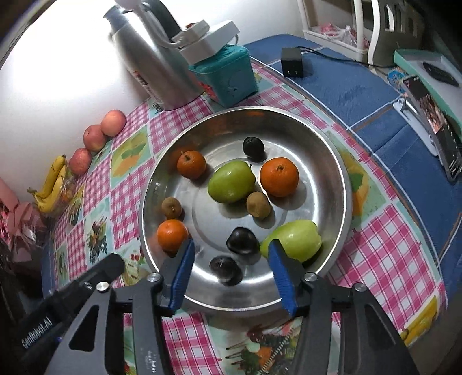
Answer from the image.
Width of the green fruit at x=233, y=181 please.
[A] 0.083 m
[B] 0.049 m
[B] 0.049 m
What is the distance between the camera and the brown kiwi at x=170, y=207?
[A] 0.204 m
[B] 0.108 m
[A] 0.204 m
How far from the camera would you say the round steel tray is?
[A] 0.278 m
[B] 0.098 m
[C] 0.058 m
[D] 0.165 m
[D] 0.165 m
